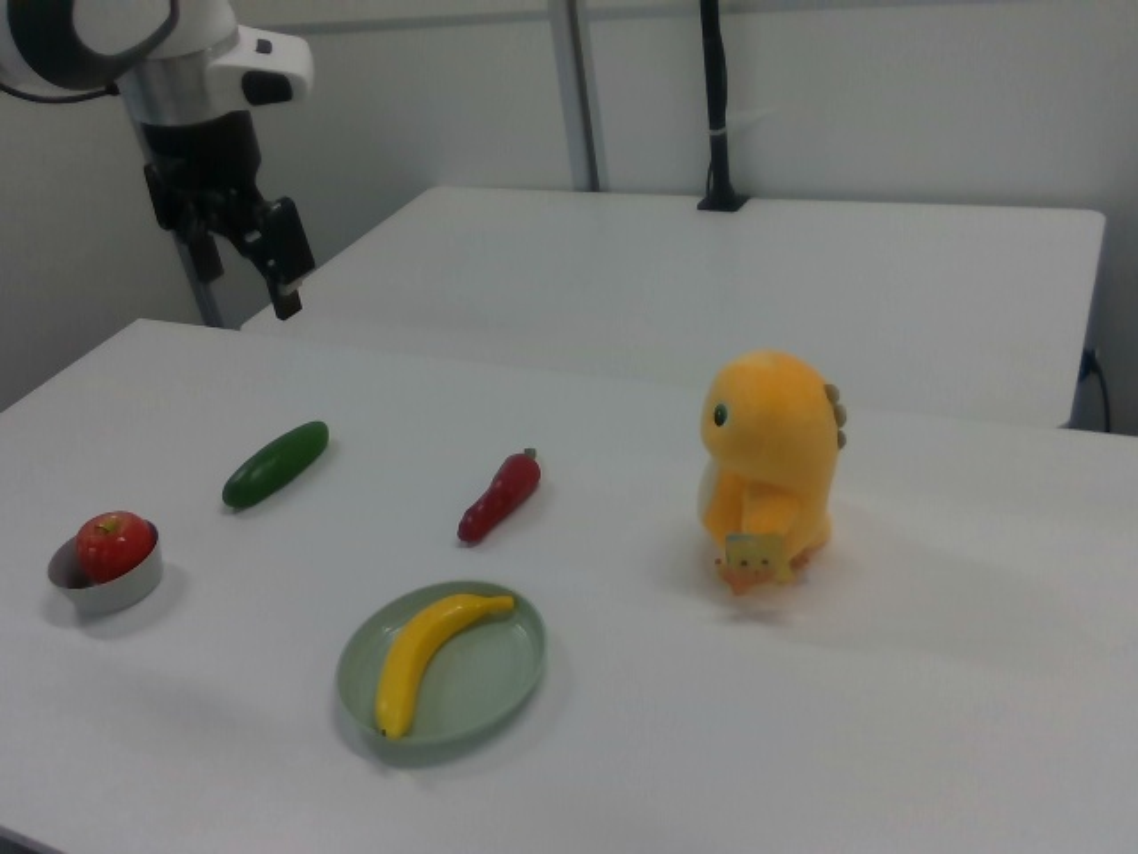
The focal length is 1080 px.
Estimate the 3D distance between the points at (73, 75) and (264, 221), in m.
0.173
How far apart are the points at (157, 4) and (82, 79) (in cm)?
6.4
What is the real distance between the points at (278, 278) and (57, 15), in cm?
25.7
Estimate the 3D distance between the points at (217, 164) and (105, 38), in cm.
14.6
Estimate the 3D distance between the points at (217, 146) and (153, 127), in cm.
4.8
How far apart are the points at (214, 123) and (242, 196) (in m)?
0.054
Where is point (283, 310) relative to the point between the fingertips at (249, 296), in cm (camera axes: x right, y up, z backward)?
3.6, -1.5, 3.3
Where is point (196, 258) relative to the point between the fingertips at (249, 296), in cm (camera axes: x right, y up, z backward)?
-4.2, 3.0, 0.3
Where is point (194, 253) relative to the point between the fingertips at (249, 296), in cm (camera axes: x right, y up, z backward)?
-4.3, 3.4, 0.7
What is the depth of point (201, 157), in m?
0.756
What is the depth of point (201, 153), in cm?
75.4
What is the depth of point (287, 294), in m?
0.833
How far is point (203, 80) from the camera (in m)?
0.719
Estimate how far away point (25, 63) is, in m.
0.614
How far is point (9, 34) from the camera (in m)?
0.600
